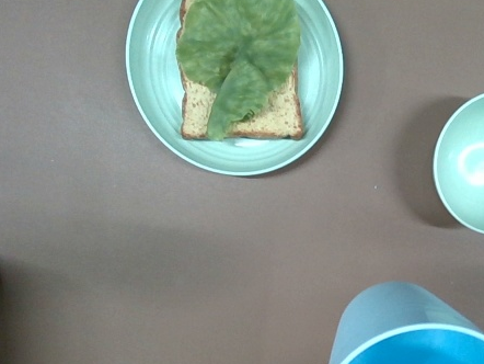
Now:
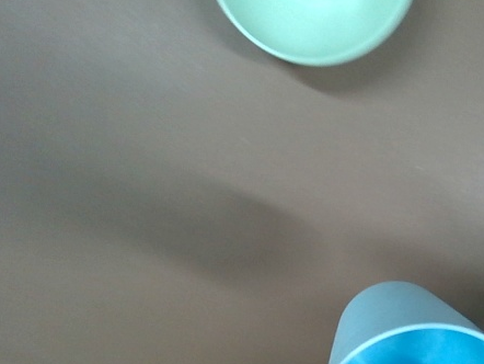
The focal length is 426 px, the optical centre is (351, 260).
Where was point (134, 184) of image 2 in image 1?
hidden
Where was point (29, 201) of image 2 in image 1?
[308, 363]
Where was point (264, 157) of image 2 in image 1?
[466, 289]
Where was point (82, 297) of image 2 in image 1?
out of view
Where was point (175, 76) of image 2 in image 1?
[398, 252]
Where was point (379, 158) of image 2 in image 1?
out of view
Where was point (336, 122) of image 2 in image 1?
out of view
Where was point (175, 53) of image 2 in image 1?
[395, 237]
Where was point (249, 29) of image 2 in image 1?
[465, 220]
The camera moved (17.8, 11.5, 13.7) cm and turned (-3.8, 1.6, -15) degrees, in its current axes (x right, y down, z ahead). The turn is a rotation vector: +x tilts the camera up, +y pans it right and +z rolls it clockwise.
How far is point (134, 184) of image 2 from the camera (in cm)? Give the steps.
Same point in image 1: hidden, so can't triangulate
Estimated depth ≈ 34.5 cm
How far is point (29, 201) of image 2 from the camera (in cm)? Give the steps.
Same point in image 1: (308, 363)
Lens distortion: too large to triangulate
Estimated depth ≈ 34.5 cm
